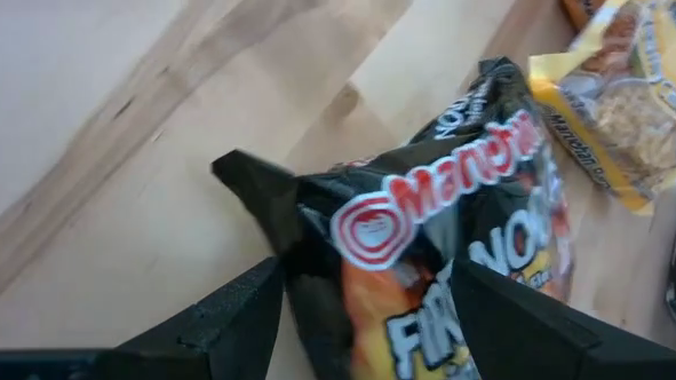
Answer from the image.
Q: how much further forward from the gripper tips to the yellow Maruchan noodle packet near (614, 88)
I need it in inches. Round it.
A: 4 inches
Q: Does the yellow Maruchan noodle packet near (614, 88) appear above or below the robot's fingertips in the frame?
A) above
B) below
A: A
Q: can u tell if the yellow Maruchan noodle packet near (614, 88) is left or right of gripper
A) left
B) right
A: B
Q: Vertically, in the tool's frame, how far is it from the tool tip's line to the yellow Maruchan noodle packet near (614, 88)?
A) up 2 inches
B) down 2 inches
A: A
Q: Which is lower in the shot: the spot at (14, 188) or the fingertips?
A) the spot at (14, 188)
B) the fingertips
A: B
